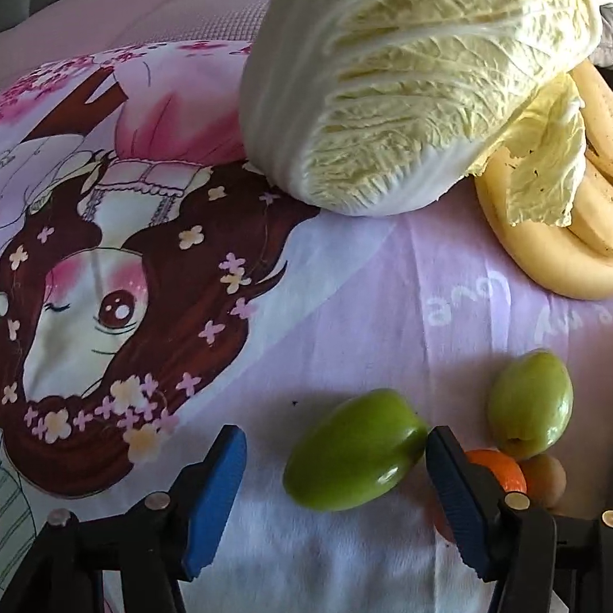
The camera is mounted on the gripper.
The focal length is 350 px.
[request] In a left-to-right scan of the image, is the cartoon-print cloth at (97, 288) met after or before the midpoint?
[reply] Before.
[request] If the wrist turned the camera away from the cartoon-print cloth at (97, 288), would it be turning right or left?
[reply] Right.
